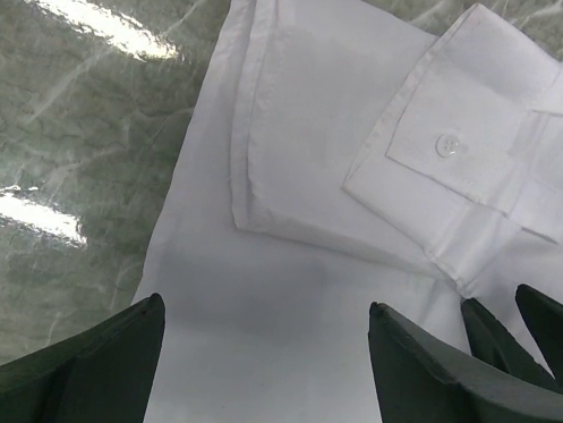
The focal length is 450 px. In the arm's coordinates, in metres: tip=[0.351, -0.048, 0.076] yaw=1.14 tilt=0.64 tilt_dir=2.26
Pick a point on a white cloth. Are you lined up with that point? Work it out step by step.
White cloth: pixel (327, 106)
Spot straight below the gripper: (228, 254)
Offset right in the picture: about 0.045 m
Offset up in the picture: about 0.067 m
Picture right, in the arm's axes = (cos(yaw), sin(yaw)) = (cos(1.14), sin(1.14)) = (0.418, 0.909)
Picture up, in the arm's axes = (-sin(yaw), cos(yaw)) = (-0.909, 0.418)
Move = offset right * picture right + offset up * picture up = 0.045 * (0.418, 0.909) + 0.067 * (-0.909, 0.418) = (-0.042, 0.069) m
Target = tip + move = (0.351, -0.048) + (-0.042, 0.069) = (0.309, 0.021) m
Length of the move = sqrt((-0.042)^2 + 0.069^2) = 0.081 m
Lined up (within 0.02 m)? 0.081 >= 0.02, so no
